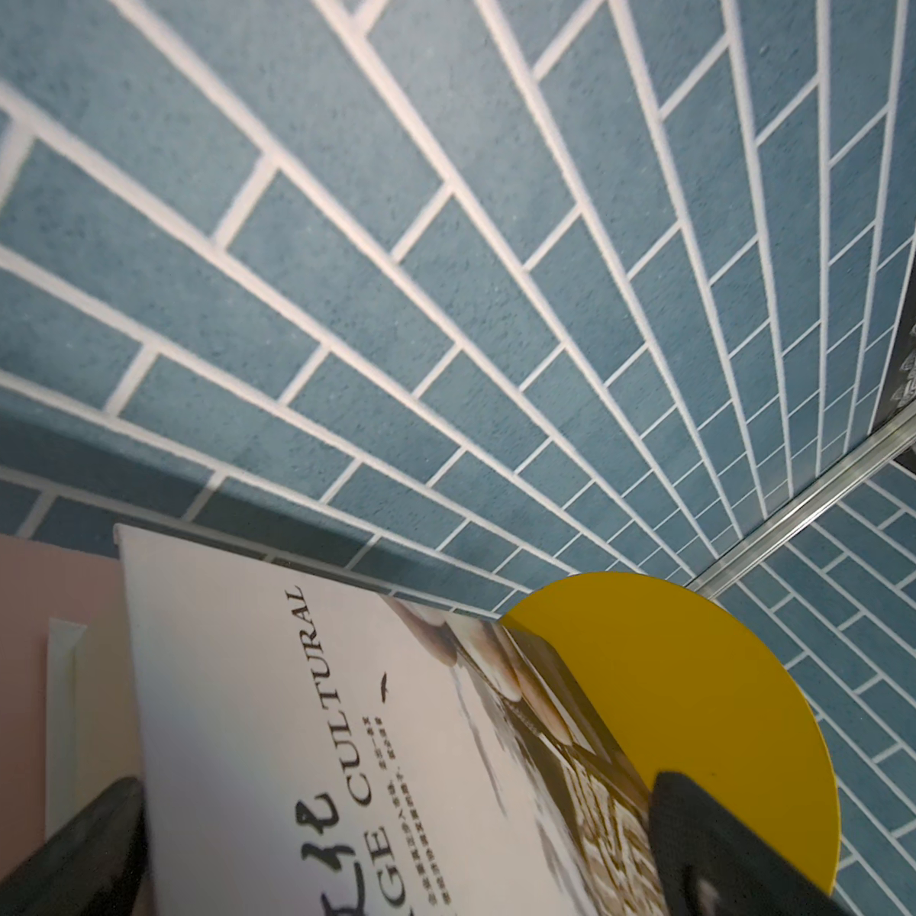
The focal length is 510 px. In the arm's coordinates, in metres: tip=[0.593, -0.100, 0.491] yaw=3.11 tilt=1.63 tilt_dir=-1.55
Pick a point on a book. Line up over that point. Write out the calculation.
Book: at (382, 758)
Going straight down, the gripper lands at: (308, 872)
Error right in the image: about 0.018 m
Error up in the image: about 0.036 m
Image right, in the arm's axes = (cos(yaw), sin(yaw)) = (cos(3.11), sin(3.11)) = (-1.000, 0.032)
Image up, in the arm's axes = (-sin(yaw), cos(yaw)) = (-0.032, -1.000)
Move = error right * image right + error up * image up = 0.018 * (-1.000, 0.032) + 0.036 * (-0.032, -1.000) = (-0.019, -0.035) m
Target = tip + move = (0.593, -0.100) + (-0.019, -0.035) = (0.574, -0.135) m
Distance to move = sqrt((-0.019)^2 + (-0.035)^2) = 0.040 m
Already lined up (within 0.02 m)? 0.040 >= 0.02, so no
